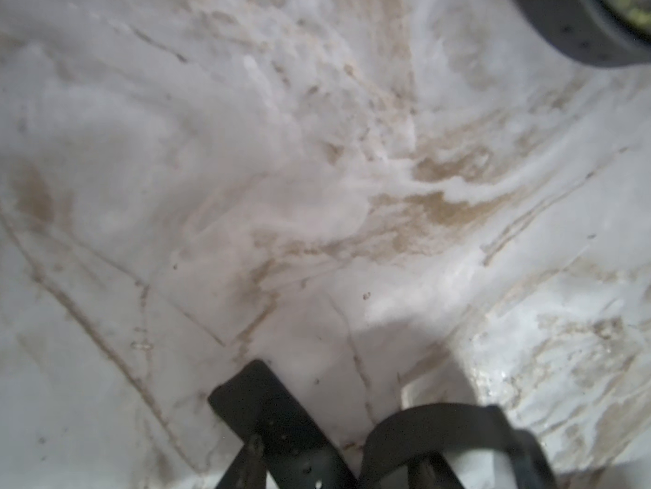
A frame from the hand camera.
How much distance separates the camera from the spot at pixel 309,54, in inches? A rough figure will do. 3 in.
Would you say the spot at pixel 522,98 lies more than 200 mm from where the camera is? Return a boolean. False
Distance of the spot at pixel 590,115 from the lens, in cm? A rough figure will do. Close to 9 cm.
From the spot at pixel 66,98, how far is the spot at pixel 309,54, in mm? Best guess: 58 mm.
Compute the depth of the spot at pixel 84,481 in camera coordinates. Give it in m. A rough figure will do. Its depth is about 0.09 m.
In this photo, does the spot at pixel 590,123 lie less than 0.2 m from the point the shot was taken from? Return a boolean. True
